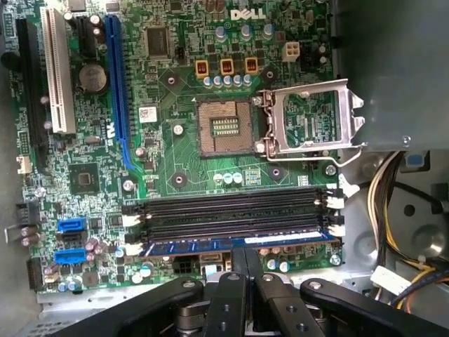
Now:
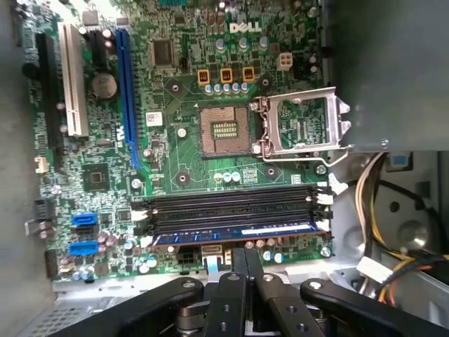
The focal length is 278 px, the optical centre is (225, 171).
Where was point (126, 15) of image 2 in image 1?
[117, 0]
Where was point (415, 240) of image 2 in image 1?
[432, 246]
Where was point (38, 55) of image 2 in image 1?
[18, 43]
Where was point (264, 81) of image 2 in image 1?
[268, 73]
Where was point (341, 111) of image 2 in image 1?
[354, 106]
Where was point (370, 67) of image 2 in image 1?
[389, 55]
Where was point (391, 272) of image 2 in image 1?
[408, 283]
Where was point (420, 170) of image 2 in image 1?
[437, 170]
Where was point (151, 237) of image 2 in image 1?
[144, 244]
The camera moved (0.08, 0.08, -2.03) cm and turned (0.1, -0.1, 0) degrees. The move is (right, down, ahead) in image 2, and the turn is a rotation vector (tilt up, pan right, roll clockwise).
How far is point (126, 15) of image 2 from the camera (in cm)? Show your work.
In image 1: (117, 0)
Lens distortion: small
Without the rotation = (117, 0) rotated by (-0.1, 0.1, 0) degrees = (118, 1)
Shift in y = 1 − 15 = -14 px
Pixels from centre = 1 − 171 = -170 px
Depth = (focal length × move down − pixels from centre × move ahead) / shift = (278 × 0.08 − (-170) × (-2.03)) / (-14) = (22.24 − 345.1) / (-14) = -322.86 / (-14) = 23.1 cm
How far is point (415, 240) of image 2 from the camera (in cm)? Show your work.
In image 1: (432, 246)
Lens distortion: small
Without the rotation = (432, 246) rotated by (-0.1, 0.1, 0) degrees = (433, 247)
Shift in x = 433 − 415 = 18 px
Pixels from centre = 433 − 225 = 208 px
Depth = (focal length × move right − pixels from centre × move ahead) / shift = (278 × 0.08 − 208 × (-2.03)) / 18 = (22.24 − (-422.24)) / 18 = 444.48 / 18 = 24.7 cm
